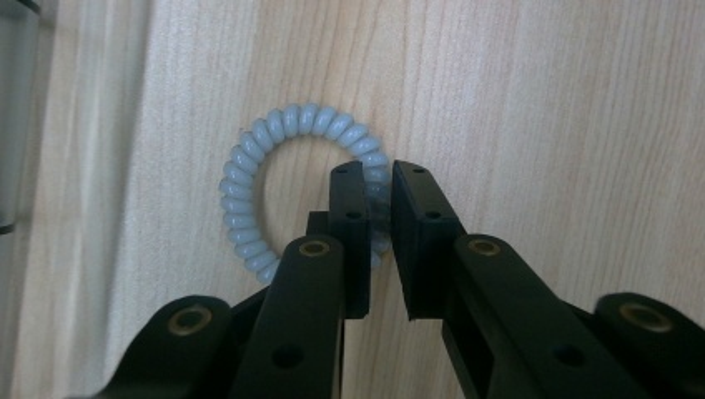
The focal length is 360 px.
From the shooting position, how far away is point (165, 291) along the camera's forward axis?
4.35 inches

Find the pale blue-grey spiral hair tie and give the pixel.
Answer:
[286,178]

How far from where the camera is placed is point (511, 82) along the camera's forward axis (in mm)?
109

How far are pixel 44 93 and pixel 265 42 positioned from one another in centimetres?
6.7

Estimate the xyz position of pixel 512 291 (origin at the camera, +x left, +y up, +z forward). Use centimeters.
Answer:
(-2.8, -1.6, 6.2)

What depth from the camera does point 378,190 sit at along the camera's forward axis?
0.099m

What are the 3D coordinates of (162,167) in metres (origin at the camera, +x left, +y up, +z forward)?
(0.057, 0.010, 0.108)

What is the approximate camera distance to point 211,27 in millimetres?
106

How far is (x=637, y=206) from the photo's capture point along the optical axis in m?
0.113

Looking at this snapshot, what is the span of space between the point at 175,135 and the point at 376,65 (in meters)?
0.064

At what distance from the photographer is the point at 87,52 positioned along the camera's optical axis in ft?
0.344

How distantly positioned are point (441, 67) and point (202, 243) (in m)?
0.090

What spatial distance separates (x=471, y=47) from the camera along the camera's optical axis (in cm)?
10.8

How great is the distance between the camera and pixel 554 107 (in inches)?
4.35

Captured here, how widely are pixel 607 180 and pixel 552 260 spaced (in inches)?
1.19
